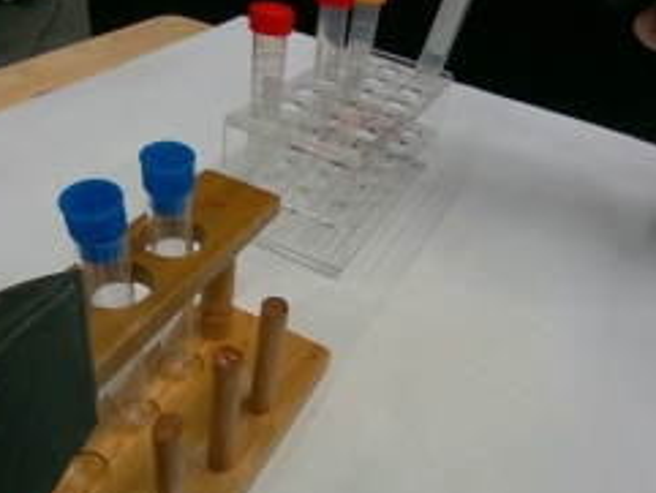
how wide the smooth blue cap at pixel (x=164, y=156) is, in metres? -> I'd say 0.015 metres.
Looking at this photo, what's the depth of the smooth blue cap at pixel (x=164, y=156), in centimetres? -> I'd say 17.6 centimetres.
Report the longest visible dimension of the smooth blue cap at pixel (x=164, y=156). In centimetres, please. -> I'd put the smooth blue cap at pixel (x=164, y=156) at 2.1 centimetres.
